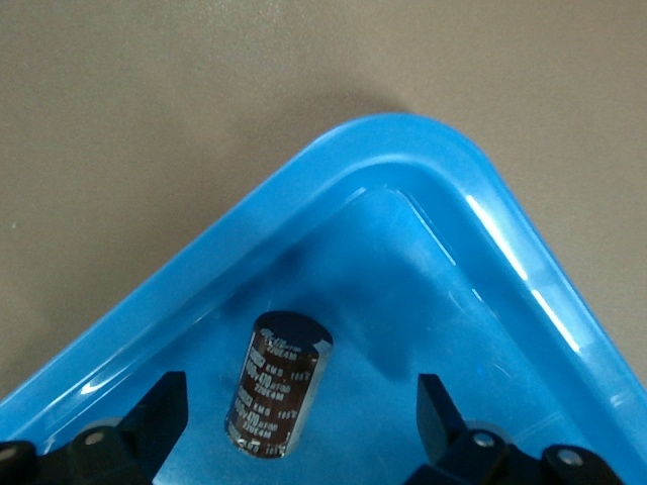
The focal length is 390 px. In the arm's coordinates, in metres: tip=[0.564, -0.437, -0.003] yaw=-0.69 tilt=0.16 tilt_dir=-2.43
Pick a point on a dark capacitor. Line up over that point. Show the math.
Dark capacitor: at (276, 385)
Where the gripper would land: (302, 394)
Error right in the image ≈ -0.006 m
Error up in the image ≈ 0.024 m
Image right, in the arm's axes = (cos(yaw), sin(yaw)) = (cos(-0.69), sin(-0.69)) = (0.771, -0.637)
Image up, in the arm's axes = (-sin(yaw), cos(yaw)) = (0.637, 0.771)
Move = error right × image right + error up × image up = -0.006 × (0.771, -0.637) + 0.024 × (0.637, 0.771) = (0.011, 0.022) m
New position = tip + move = (0.564, -0.437) + (0.011, 0.022) = (0.575, -0.415) m
Length of the move = √(0.011² + 0.022²) = 0.025 m
Already lined up (within 0.02 m)? 0.025 ≥ 0.02, so no
